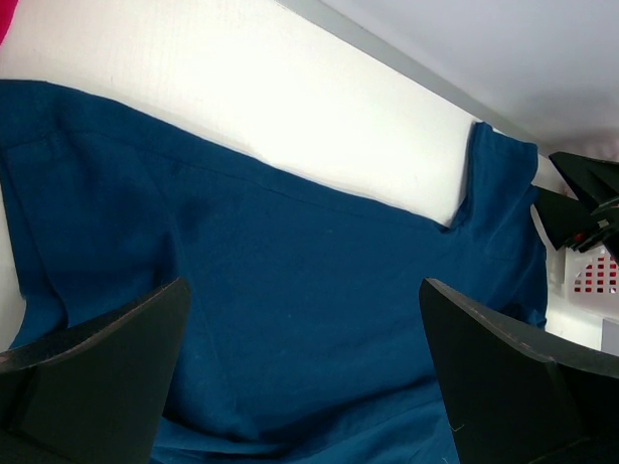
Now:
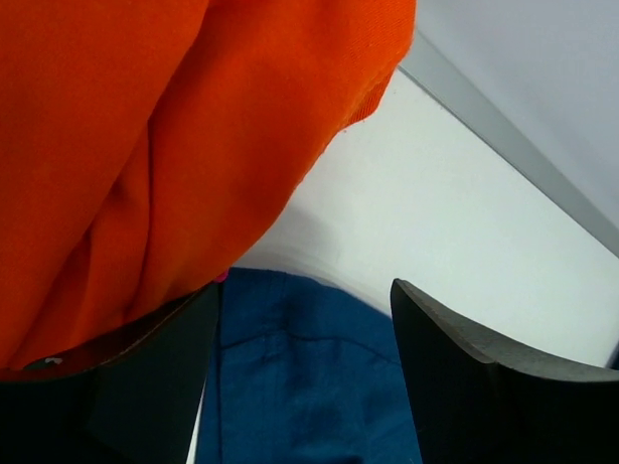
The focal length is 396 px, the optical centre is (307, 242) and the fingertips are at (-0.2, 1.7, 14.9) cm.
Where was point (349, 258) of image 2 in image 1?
[118, 75]
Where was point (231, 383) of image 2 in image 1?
[26, 183]
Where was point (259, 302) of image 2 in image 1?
[27, 107]
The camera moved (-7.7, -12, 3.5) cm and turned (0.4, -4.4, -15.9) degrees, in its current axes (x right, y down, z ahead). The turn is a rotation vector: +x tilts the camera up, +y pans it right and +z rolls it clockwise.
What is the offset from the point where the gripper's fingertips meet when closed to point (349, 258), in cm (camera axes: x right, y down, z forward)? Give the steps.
Match in image 1: (118, 75)
Lens distortion: small
Without the rotation = (118, 75) rotated by (-0.4, 4.4, 15.9) degrees = (204, 43)
Disparity in y = 43 - 258 = -215 px
Pixels from centre = 43 - 242 = -199 px
Depth = (focal length * move down - pixels from centre * move ahead) / disparity = (396 * (-12) - (-199) * 3.5) / (-215) = (-4752 - (-696.5)) / (-215) = -4055.5 / (-215) = 18.9 cm
Right of the camera = (x - centre x) * depth / focal length = (349 - 307) * 18.9 / 396 = 2.0 cm
Down from the camera = (y - centre y) * depth / focal length = (258 - 242) * 18.9 / 396 = 0.8 cm
Offset = (right, down, depth) - fingertips = (2.0, 0.8, 18.9) - (-0.2, 1.7, 14.9) = (2.2, -0.9, 4.0) cm
Would closing now pinch that exact spot? no
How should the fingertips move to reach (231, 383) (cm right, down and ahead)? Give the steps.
Match in image 1: (26, 183)
Lens distortion: small
Without the rotation = (26, 183) rotated by (-0.4, 4.4, 15.9) degrees = (94, 121)
Disparity in y = 121 - 383 = -262 px
Pixels from centre = 121 - 242 = -121 px
Depth = (focal length * move down - pixels from centre * move ahead) / disparity = (396 * (-12) - (-121) * 3.5) / (-262) = (-4752 - (-423.5)) / (-262) = -4328.5 / (-262) = 16.5 cm
Right of the camera = (x - centre x) * depth / focal length = (231 - 307) * 16.5 / 396 = -3.2 cm
Down from the camera = (y - centre y) * depth / focal length = (383 - 242) * 16.5 / 396 = 5.9 cm
Offset = (right, down, depth) - fingertips = (-3.2, 5.9, 16.5) - (-0.2, 1.7, 14.9) = (-3.0, 4.2, 1.6) cm
Would closing now pinch that exact spot? no
